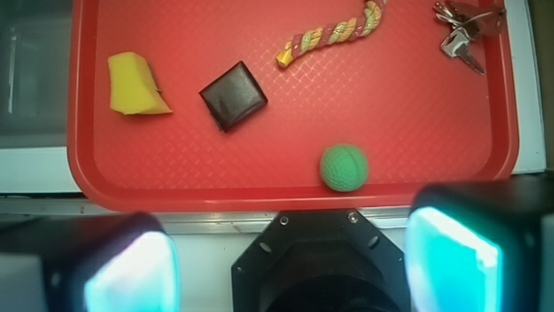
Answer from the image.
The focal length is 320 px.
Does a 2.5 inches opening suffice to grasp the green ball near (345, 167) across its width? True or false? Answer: true
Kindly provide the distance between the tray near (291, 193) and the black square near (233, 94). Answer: Close to 3.9 inches.
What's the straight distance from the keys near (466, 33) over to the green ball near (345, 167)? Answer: Estimated: 7.0 inches.
